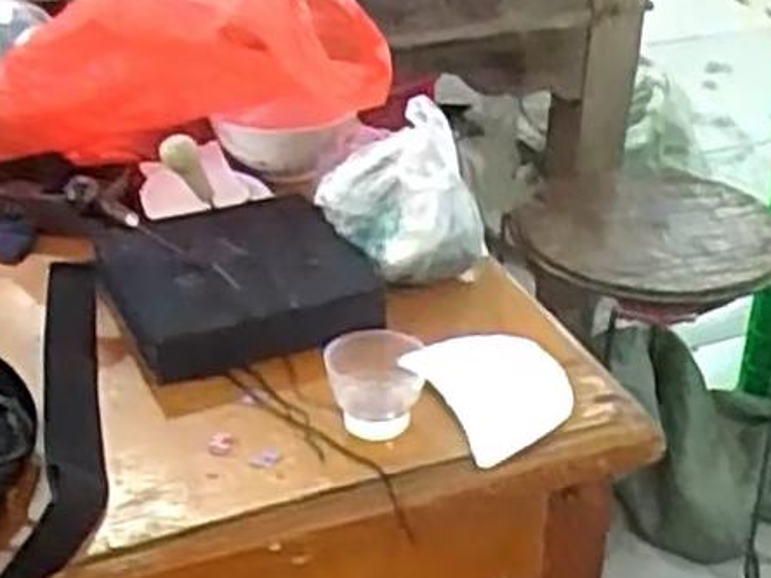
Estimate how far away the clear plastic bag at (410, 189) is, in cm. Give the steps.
Opposite edges: (358, 148), (467, 274)
Real size ≈ 10.7 cm
Size in the image = √((467 - 358)² + (274 - 148)²) = 167 px
Focal length ≈ 1200 px
Depth = focal length · real size / size in the image = 1200 · 10.7 / 167 = 76.9 cm
